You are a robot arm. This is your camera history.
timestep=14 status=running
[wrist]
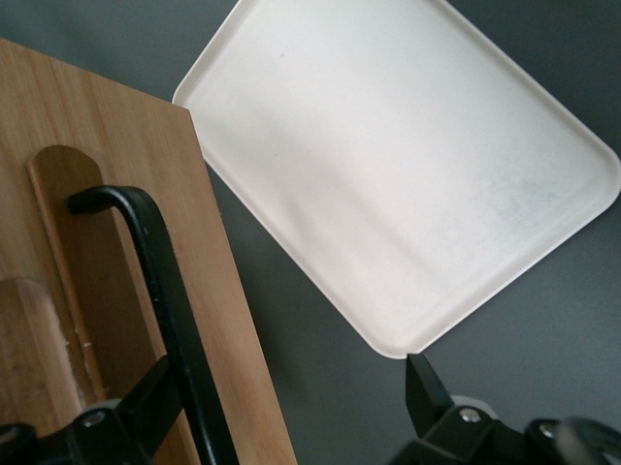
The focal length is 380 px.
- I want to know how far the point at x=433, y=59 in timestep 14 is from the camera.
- 33.8 centimeters
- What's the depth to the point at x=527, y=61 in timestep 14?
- 31.5 centimeters
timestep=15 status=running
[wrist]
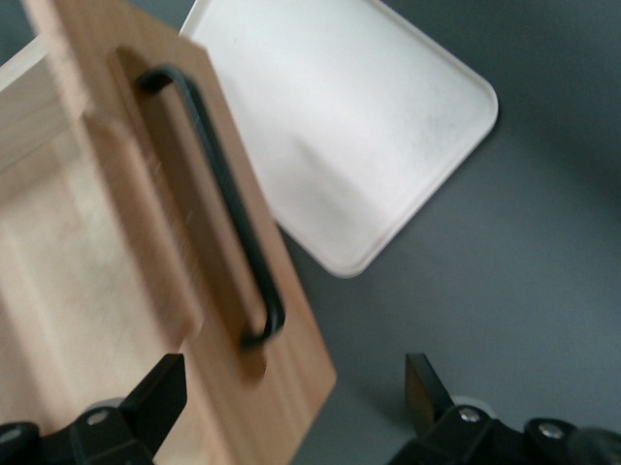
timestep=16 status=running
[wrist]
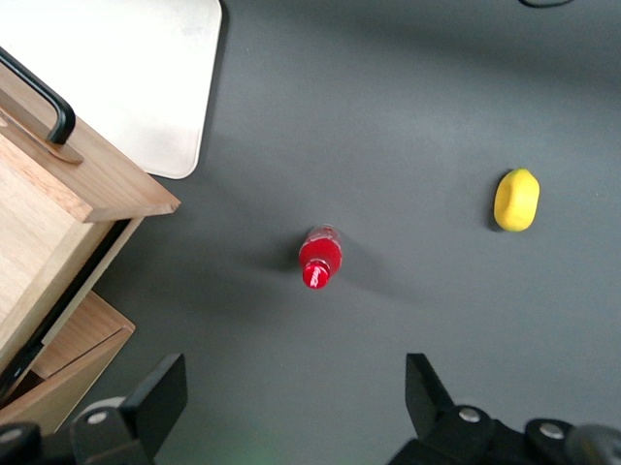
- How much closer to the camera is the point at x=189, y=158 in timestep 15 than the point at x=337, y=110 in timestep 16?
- 31.3 centimeters
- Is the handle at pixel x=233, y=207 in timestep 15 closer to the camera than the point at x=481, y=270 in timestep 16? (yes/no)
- Yes
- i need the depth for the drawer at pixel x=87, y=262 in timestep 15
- 29.5 centimeters
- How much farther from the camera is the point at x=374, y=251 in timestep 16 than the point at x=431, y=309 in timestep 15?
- 12.4 centimeters
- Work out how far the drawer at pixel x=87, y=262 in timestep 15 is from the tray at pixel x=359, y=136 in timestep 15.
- 30.4 centimeters
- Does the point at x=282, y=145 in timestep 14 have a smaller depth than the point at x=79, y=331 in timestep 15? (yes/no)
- No
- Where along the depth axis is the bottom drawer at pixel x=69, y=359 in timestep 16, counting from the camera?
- 47.9 centimeters
